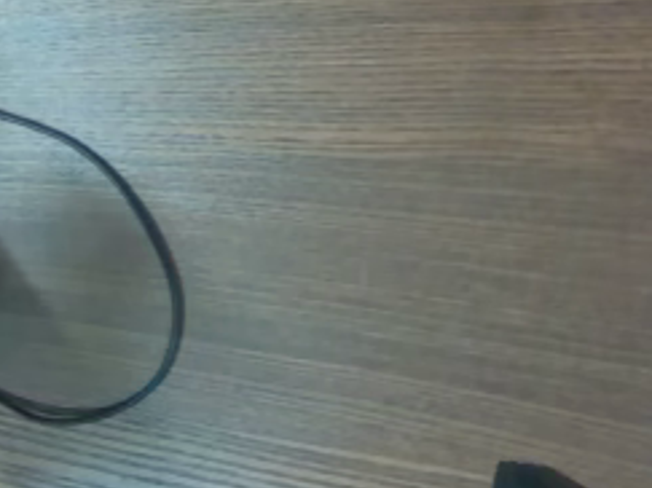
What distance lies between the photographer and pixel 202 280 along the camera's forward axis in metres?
0.376

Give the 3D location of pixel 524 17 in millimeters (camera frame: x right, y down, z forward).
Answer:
(69, -82, 330)

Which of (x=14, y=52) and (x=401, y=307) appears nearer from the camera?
(x=401, y=307)

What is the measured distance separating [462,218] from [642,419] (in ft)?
0.295

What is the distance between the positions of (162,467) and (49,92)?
0.180 meters

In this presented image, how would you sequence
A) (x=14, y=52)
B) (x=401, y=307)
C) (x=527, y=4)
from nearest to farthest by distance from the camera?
(x=527, y=4) < (x=401, y=307) < (x=14, y=52)

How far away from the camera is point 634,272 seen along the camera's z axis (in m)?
0.331

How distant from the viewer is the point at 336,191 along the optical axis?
1.168 feet

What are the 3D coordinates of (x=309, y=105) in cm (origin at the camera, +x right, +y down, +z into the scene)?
(-0.7, -5.6, 35.5)

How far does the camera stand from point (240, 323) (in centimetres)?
37.4

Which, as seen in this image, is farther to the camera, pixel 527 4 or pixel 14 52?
pixel 14 52

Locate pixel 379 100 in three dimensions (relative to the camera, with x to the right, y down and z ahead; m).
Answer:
(0.019, -0.056, 0.347)

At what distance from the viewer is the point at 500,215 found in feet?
1.117

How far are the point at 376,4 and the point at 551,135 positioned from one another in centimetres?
8.0

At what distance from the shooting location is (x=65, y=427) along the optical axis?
1.327ft

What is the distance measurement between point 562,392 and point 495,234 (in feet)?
0.198

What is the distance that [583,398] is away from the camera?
13.39 inches

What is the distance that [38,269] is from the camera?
400 millimetres

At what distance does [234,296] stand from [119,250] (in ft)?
0.191

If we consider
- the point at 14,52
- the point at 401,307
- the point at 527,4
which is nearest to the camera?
the point at 527,4

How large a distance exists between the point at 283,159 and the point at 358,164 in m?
0.031

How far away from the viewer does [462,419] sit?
35.2 cm
